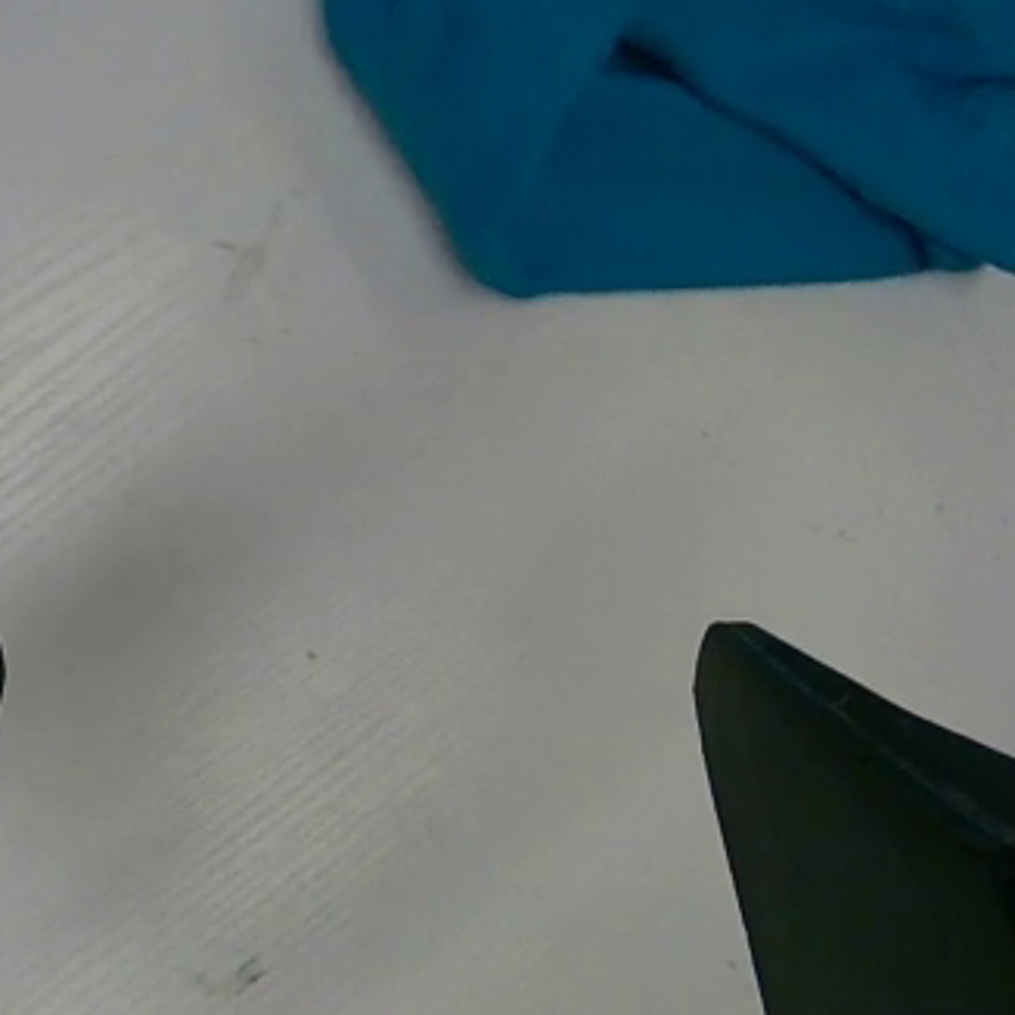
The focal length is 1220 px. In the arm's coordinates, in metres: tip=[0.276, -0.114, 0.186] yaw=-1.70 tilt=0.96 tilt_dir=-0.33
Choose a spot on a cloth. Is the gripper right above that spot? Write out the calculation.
Cloth: at (696, 13)
Going straight down, the gripper lands at: (190, 605)
Gap right in the picture ≈ 0.120 m
Gap up in the picture ≈ 0.152 m
Picture right, in the arm's axes = (cos(yaw), sin(yaw)) = (cos(-1.70), sin(-1.70)) = (-0.129, -0.992)
Picture up, in the arm's axes = (-sin(yaw), cos(yaw)) = (0.992, -0.129)
Move = gap right · picture right + gap up · picture up = 0.120 · (-0.129, -0.992) + 0.152 · (0.992, -0.129) = (0.135, -0.139) m
Goal = tip + move = (0.276, -0.114) + (0.135, -0.139) = (0.411, -0.253) m
Distance to move = √(0.135² + (-0.139)²) = 0.194 m
Lined up (within 0.02 m)? 0.194 ≥ 0.02, so no
